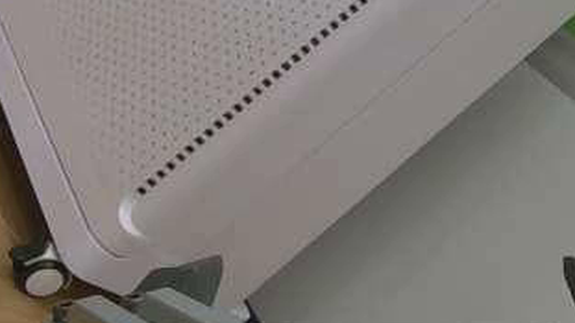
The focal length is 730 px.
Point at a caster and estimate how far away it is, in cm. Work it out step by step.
Location: (41, 274)
Opposite edges: (26, 246), (51, 295)
Size in the image = √((51 − 26)² + (295 − 246)²) = 55 px
Real size ≈ 6.2 cm
Depth = focal length × real size ÷ size in the image = 730 × 6.2 ÷ 55 = 82.3 cm
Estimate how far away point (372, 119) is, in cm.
90.2
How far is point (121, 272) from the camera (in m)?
0.81
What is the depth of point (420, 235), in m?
1.17
